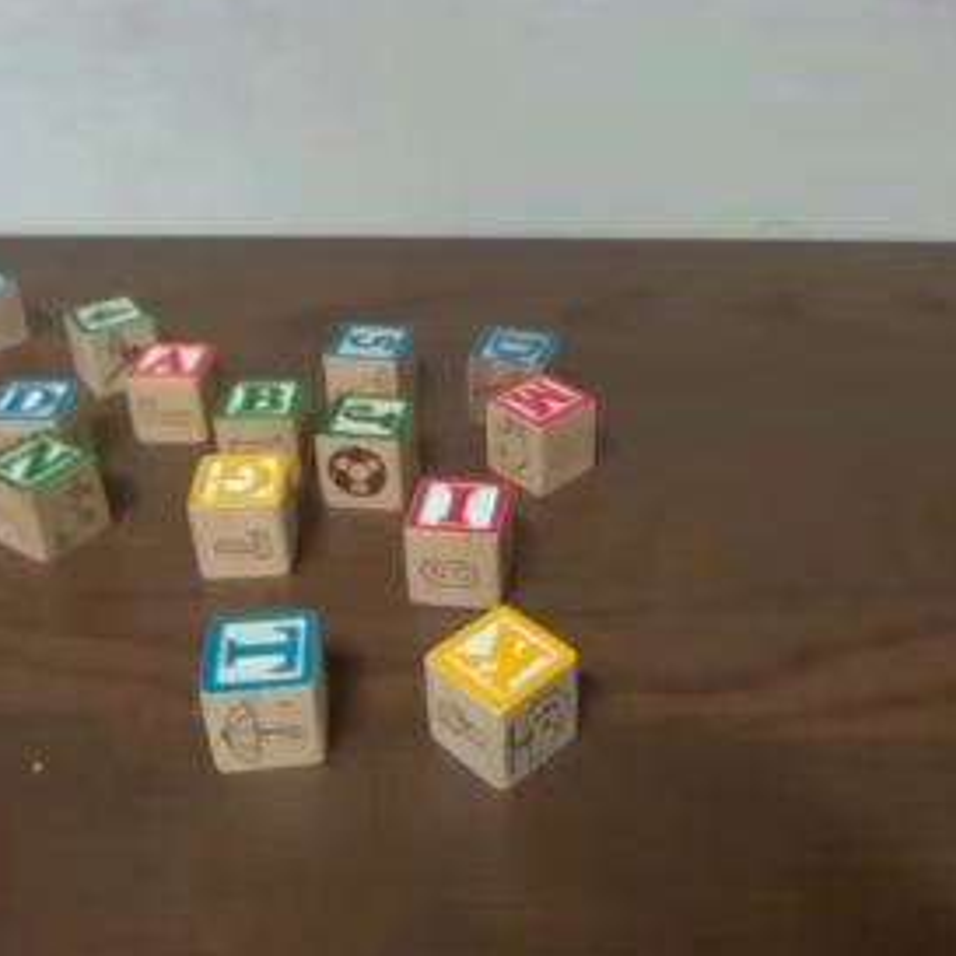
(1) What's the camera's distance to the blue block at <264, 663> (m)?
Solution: Roughly 0.304 m.
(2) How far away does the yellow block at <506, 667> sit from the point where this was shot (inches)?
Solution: About 11.9 in from the camera.
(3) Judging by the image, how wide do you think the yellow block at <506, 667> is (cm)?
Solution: About 4.2 cm across.
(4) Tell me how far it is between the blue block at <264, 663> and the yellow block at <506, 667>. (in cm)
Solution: Approximately 6.5 cm.
